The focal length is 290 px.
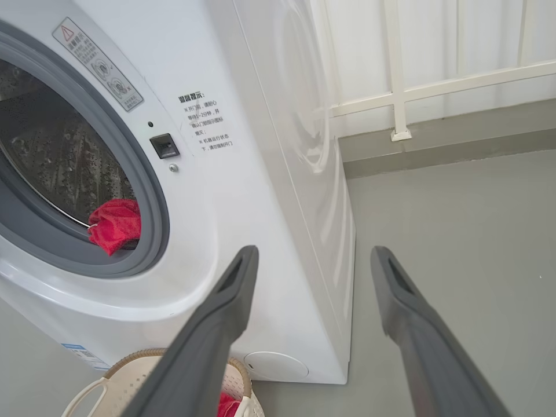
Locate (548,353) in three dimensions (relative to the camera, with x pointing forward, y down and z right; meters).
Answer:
(0.391, 0.231, 0.434)

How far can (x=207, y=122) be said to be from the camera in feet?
0.792

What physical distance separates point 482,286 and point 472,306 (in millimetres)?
60

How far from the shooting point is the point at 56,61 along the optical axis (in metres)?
0.266

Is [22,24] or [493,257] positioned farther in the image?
[493,257]

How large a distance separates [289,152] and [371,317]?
42.2 cm

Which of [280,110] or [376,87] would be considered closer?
[280,110]

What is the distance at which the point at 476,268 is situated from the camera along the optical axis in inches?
22.84

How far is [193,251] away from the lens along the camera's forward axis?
1.191ft

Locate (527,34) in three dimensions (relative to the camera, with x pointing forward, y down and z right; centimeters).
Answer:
(86.3, -56.6, 80.3)

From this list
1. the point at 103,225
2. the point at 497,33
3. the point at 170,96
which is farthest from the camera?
the point at 497,33

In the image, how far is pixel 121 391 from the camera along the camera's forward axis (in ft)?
1.670

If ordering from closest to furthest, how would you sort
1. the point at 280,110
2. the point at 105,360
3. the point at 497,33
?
the point at 280,110 < the point at 105,360 < the point at 497,33

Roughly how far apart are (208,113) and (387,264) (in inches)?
7.68

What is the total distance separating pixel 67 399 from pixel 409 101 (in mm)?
1341

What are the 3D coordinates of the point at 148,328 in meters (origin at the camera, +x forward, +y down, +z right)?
(0.470, 0.194, -0.208)

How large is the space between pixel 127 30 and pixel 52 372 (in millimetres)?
870

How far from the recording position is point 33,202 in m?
0.495

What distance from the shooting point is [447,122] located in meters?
1.113

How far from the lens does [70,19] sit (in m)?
0.242

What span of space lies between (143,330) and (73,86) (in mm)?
378

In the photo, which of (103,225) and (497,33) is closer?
(103,225)

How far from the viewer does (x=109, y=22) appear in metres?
0.218
